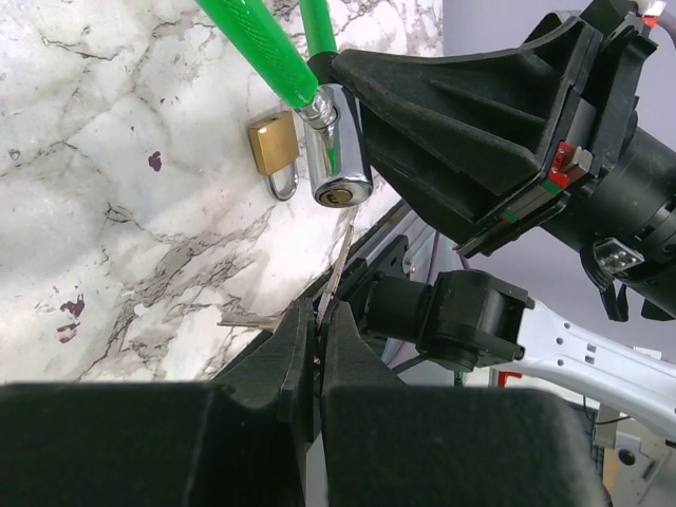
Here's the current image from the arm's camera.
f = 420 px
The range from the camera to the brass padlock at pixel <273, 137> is 0.26 meters.
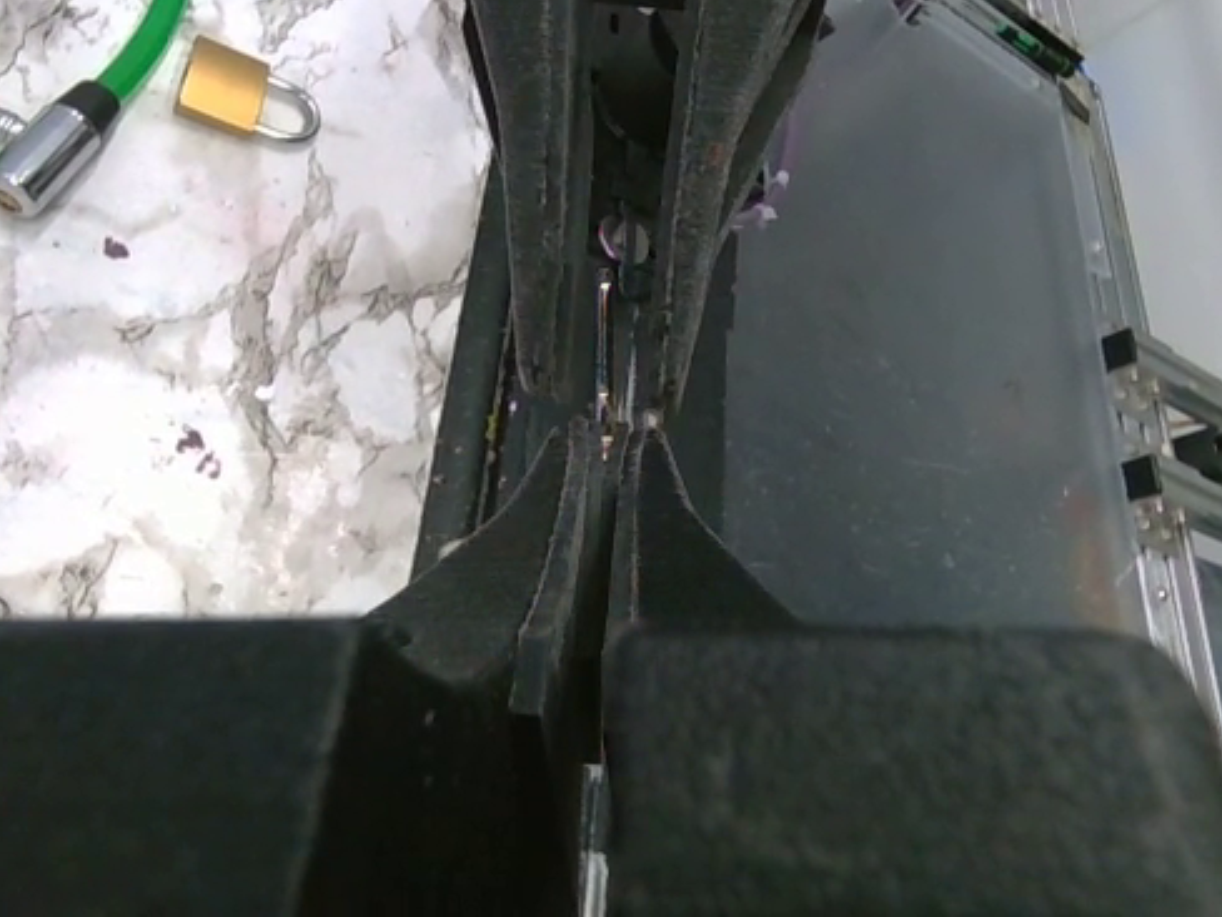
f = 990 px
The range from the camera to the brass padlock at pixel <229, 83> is 0.41 meters.
